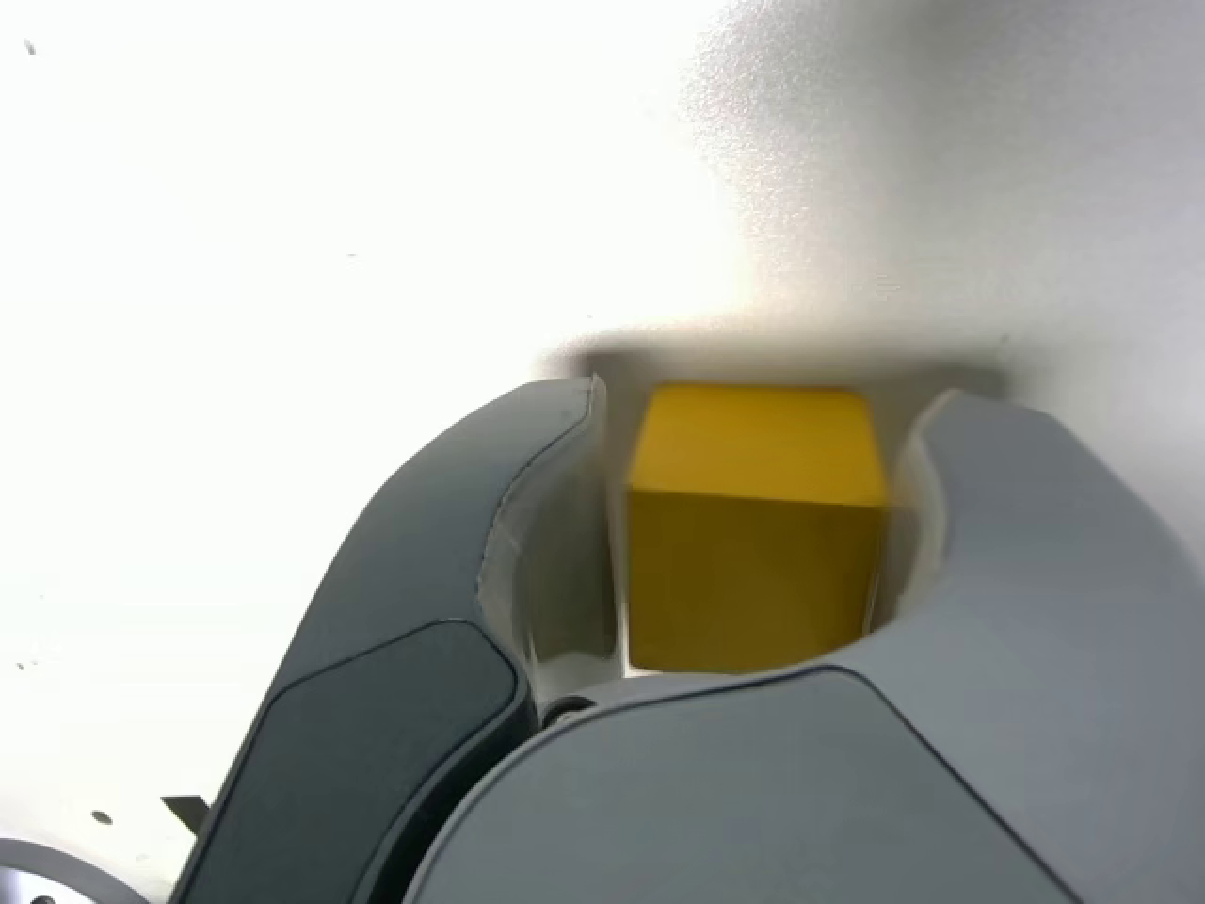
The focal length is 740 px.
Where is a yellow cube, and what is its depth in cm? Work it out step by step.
Location: (755, 481)
Edges: (629, 529), (882, 529)
Size in the image = 882 - 629 = 253 px
Actual size ~ 3.8 cm
Distance from the camera = focal length * actual size / size in the image = 740 * 3.8 / 253 = 11.1 cm
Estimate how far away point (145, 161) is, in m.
0.146
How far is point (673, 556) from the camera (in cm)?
11.8
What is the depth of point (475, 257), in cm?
14.3
